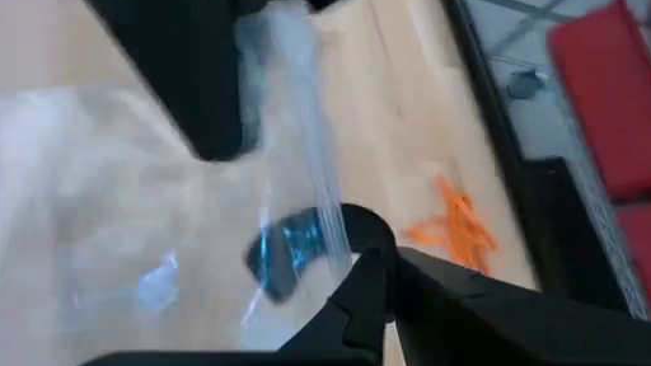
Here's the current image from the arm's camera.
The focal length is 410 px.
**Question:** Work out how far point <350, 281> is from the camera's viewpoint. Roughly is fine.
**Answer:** Approx. 8 centimetres

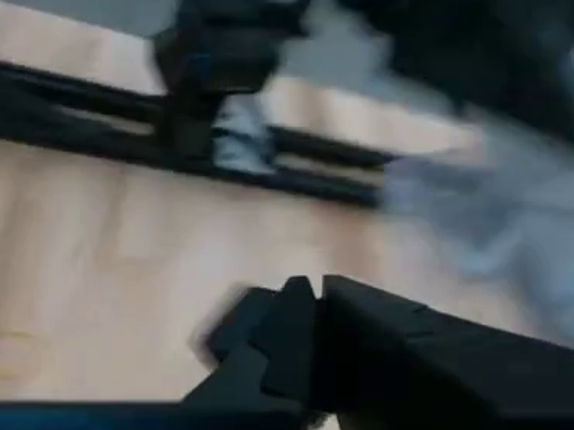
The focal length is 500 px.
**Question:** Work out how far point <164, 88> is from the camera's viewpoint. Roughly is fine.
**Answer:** Approx. 38 centimetres

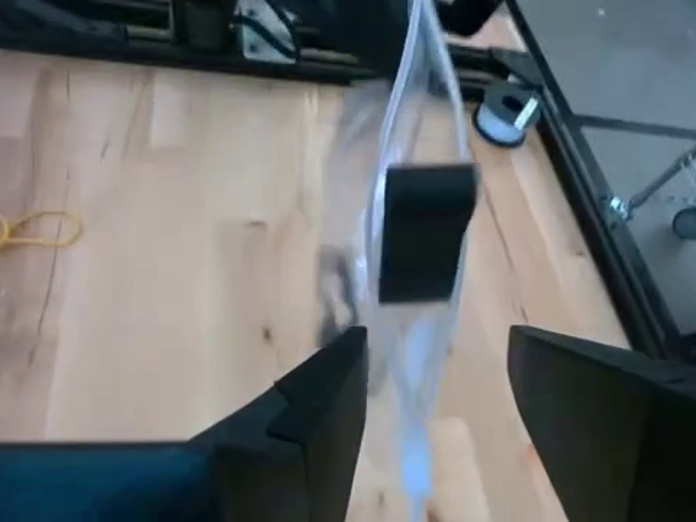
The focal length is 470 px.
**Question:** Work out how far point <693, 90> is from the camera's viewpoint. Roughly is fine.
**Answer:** Approx. 217 centimetres

